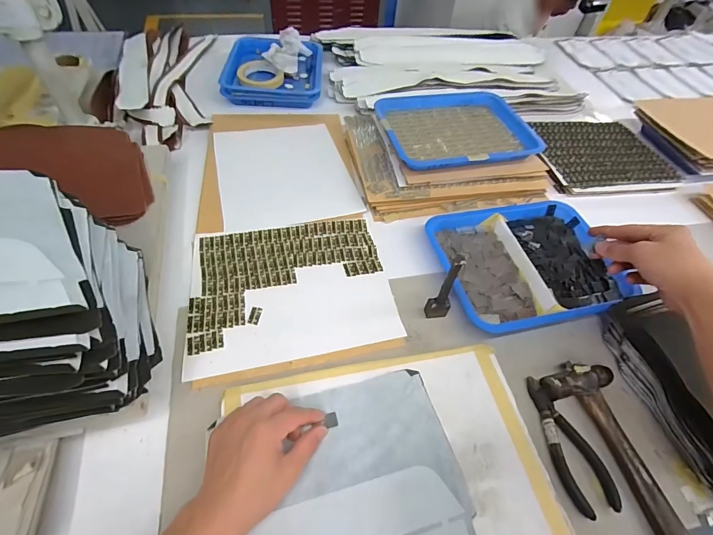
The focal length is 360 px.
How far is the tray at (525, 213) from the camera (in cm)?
56.6
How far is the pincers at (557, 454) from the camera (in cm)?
42.6
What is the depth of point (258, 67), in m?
0.840
